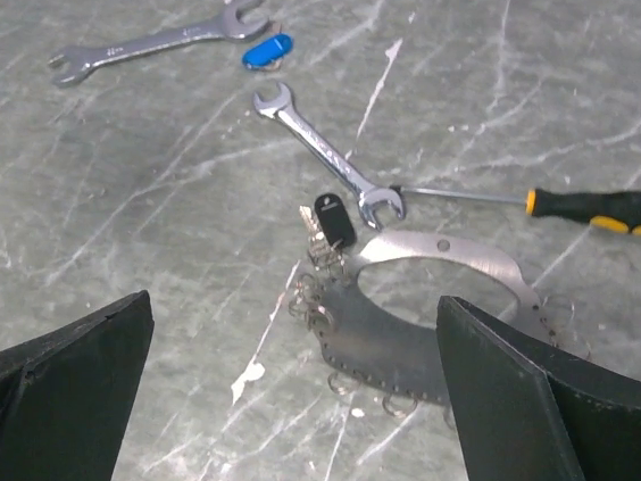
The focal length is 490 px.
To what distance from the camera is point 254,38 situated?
0.457 metres

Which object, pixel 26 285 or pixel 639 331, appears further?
pixel 26 285

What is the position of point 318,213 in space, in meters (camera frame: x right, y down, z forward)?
(-0.002, -0.021, 0.386)

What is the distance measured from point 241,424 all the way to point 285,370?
4.9cm

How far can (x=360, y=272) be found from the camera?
368 mm

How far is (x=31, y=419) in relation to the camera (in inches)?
3.32

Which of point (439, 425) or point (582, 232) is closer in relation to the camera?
point (439, 425)

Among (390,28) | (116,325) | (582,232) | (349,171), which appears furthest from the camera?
(390,28)

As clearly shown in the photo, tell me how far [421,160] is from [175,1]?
304 mm

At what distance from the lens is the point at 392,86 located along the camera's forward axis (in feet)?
1.361

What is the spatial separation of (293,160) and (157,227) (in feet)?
0.418

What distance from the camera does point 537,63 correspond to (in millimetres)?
398

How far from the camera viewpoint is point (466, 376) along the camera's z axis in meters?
0.120

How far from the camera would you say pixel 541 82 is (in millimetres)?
392

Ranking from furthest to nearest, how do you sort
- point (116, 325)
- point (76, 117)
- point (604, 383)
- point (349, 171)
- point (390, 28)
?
1. point (76, 117)
2. point (390, 28)
3. point (349, 171)
4. point (116, 325)
5. point (604, 383)

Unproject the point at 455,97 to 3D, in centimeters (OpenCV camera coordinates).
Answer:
(10.9, -11.6, 40.1)

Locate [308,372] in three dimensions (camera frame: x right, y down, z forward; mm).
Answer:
(-9, 94, 351)

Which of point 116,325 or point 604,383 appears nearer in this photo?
point 604,383

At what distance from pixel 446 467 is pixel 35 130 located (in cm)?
46.4

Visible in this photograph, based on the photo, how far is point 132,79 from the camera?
0.469 metres

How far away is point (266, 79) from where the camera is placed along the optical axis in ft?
1.445

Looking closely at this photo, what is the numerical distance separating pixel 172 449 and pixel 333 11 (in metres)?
0.391

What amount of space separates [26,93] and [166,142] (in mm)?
176
